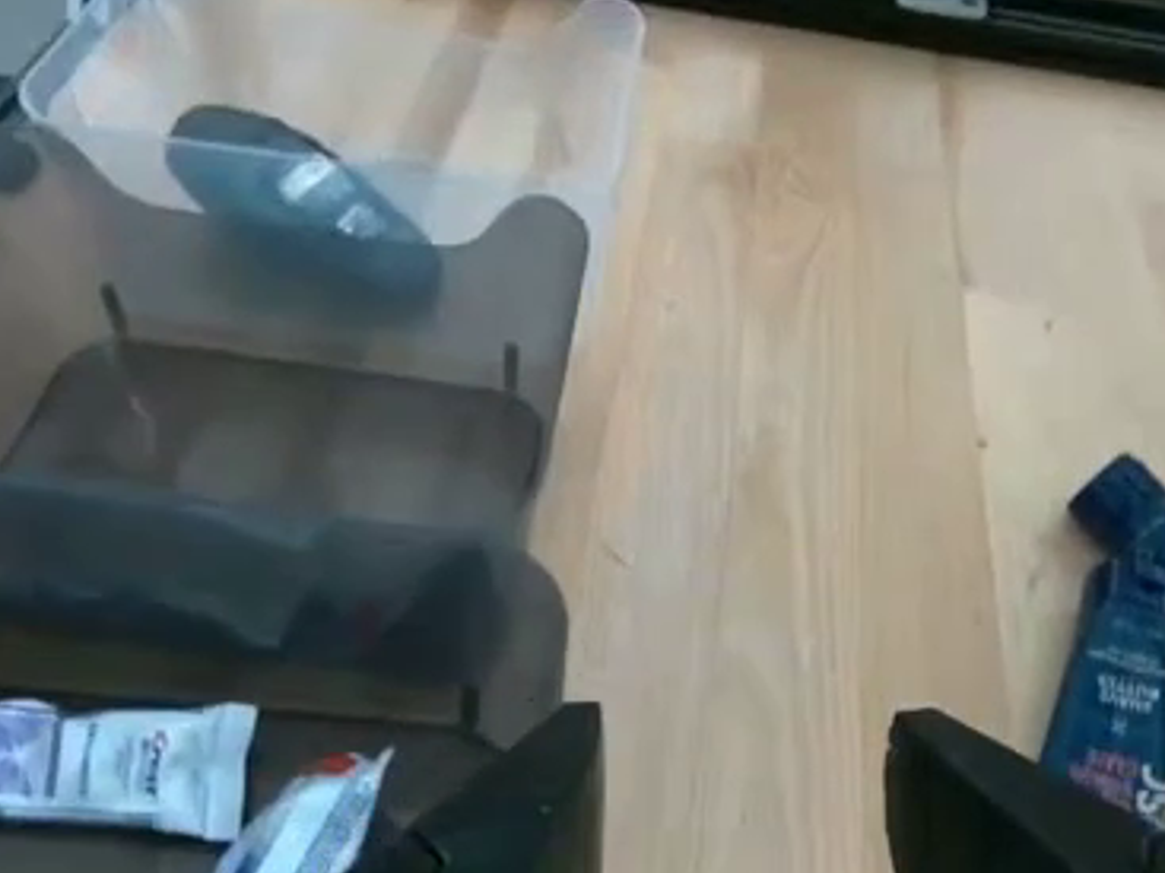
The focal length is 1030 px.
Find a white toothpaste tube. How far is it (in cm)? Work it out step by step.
Location: (11, 763)
Edge pixels: (44, 821), (46, 707)
Size in pixels = √((46 - 44)² + (821 - 707)²) = 114 px
True size ≈ 2.9 cm
Depth = focal length × true size / size in pixels = 1030 × 2.9 / 114 = 26.2 cm
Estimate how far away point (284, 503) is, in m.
0.349
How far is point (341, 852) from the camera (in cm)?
25.7
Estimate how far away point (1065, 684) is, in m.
0.318
